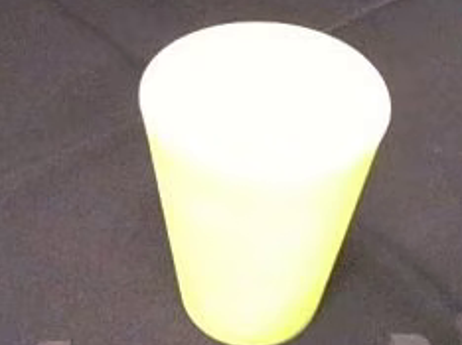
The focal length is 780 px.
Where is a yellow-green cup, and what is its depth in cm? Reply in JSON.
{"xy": [237, 219], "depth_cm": 18.6}
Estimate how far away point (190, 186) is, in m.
0.18
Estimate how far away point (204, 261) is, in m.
0.21
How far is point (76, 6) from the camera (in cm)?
38.6
